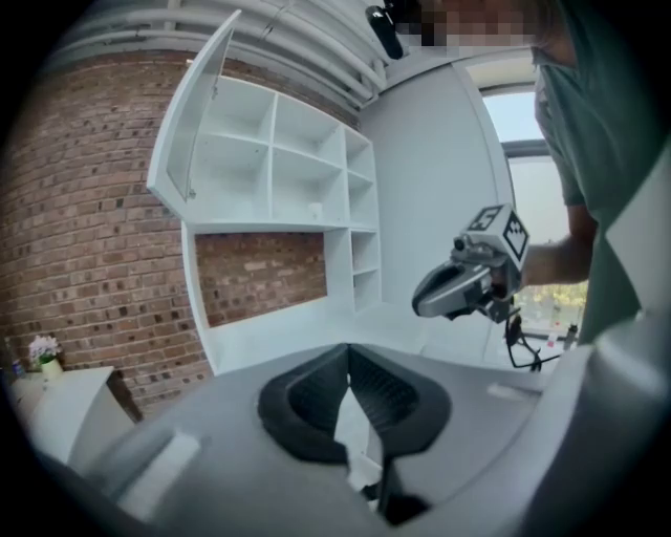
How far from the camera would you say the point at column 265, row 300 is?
0.917 meters
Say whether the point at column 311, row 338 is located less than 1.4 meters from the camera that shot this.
yes
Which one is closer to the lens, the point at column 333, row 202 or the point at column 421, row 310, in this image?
the point at column 421, row 310
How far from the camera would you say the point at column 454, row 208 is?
1.022 meters
